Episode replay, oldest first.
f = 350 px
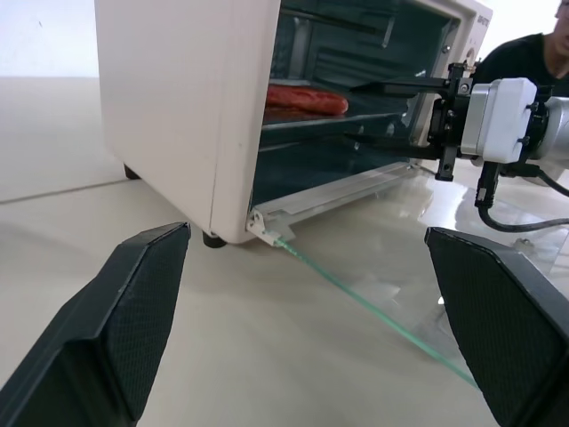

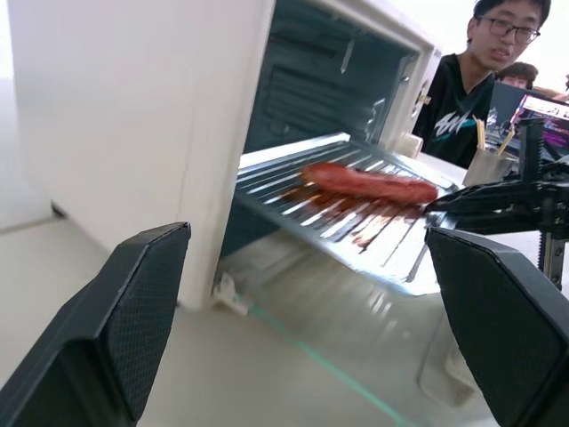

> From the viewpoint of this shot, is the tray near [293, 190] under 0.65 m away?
yep
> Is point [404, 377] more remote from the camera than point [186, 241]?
yep
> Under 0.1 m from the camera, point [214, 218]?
nope
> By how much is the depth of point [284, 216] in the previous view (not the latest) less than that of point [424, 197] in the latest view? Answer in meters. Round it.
0.06 m
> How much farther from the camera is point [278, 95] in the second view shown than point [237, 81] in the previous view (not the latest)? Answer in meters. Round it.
0.25 m
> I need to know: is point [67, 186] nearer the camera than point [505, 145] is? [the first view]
nope
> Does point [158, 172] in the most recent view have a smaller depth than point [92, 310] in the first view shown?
nope
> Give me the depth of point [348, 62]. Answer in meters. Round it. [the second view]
0.40 m
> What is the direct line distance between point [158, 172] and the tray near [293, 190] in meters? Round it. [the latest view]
0.11 m
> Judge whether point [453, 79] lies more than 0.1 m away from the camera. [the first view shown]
yep
